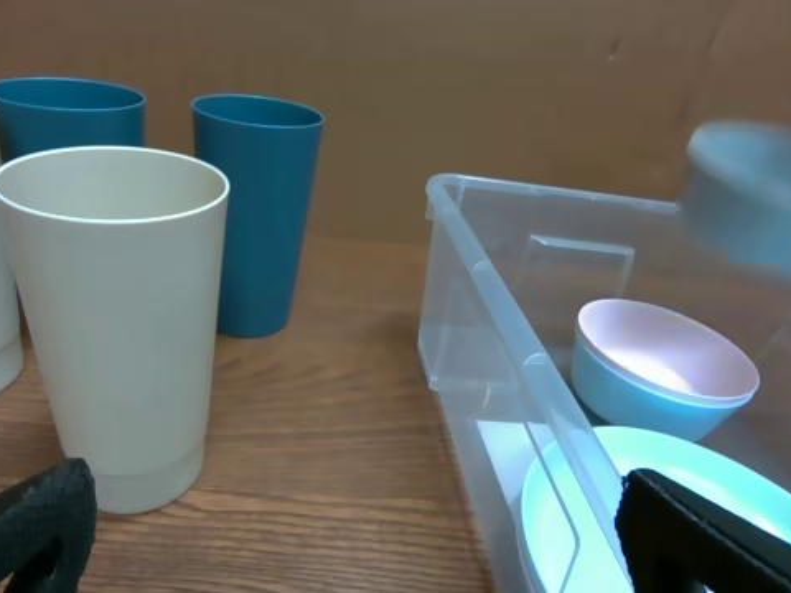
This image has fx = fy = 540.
Does aligning the hand with the blue bowl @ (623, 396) involve moving right? Yes or no?
Answer: yes
how much further does the gripper need to advance to be level with the blue bowl
Answer: 21.3cm
